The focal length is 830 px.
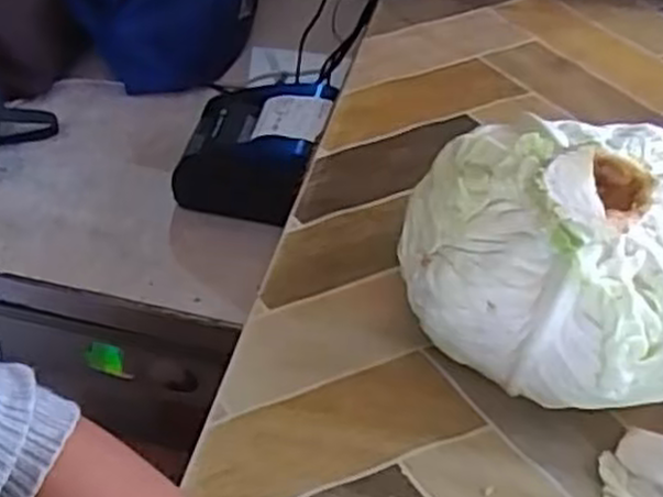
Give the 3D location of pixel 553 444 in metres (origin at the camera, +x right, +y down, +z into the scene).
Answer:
(0.108, 0.096, 0.433)

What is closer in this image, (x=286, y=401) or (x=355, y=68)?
(x=286, y=401)

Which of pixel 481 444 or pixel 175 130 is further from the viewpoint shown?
pixel 175 130

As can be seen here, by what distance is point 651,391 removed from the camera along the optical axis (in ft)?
1.325

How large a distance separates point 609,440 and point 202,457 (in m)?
0.199

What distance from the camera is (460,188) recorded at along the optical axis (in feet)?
1.380

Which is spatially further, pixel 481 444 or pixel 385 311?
pixel 385 311

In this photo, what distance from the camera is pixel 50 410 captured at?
34.9cm

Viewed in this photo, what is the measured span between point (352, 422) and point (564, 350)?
0.363 feet

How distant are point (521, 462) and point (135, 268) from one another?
41.0 cm

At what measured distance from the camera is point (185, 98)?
0.857 metres

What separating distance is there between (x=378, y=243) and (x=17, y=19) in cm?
51.5

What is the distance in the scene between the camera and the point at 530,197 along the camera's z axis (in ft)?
1.311

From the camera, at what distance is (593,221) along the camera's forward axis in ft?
1.269

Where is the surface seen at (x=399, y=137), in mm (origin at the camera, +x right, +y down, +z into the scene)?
(46, -77, 576)

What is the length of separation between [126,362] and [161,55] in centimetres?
30.8

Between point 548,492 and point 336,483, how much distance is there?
10.0 cm

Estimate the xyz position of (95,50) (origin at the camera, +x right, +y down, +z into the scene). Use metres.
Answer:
(-0.247, -0.207, 0.829)

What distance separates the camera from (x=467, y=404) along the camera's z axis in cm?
44.4

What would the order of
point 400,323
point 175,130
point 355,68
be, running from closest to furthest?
point 400,323 → point 355,68 → point 175,130

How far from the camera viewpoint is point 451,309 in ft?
1.328

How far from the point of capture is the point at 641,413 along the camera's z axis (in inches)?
17.30

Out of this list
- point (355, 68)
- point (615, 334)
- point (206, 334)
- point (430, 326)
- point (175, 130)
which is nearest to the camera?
point (615, 334)
